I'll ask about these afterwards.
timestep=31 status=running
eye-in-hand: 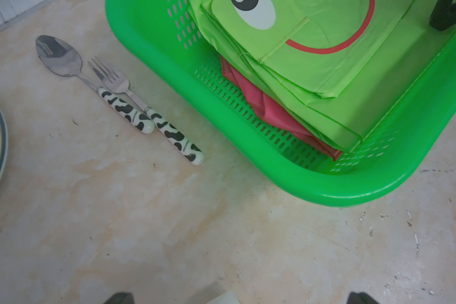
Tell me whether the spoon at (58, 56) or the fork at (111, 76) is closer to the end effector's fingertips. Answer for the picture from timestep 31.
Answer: fork
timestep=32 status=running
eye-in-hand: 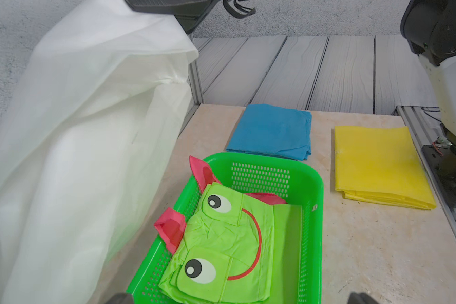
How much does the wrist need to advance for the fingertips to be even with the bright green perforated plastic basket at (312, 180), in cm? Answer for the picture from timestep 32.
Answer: 32.2
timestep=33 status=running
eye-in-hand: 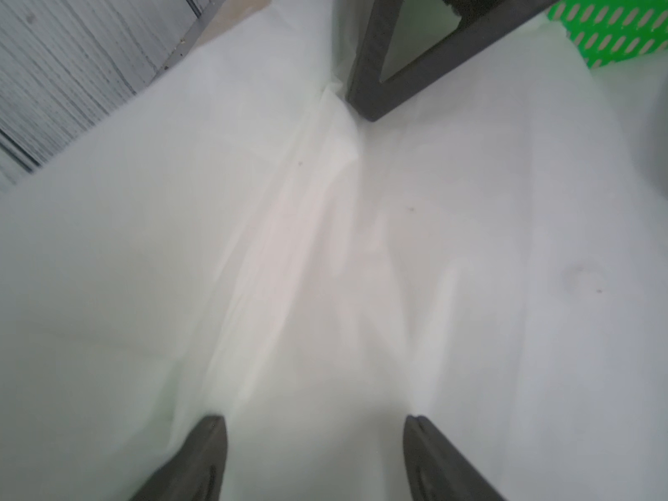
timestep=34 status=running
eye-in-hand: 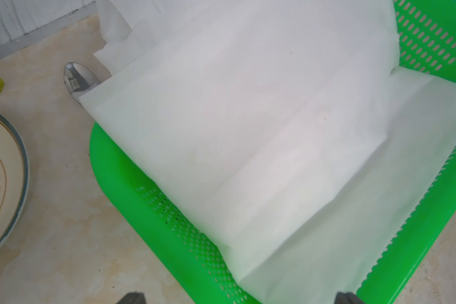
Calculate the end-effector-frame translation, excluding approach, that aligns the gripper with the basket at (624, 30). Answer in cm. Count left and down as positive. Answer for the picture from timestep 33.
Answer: (-18.8, -13.0)
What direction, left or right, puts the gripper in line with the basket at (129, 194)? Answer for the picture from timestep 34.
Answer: left
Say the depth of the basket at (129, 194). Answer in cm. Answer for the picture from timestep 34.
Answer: 16.9
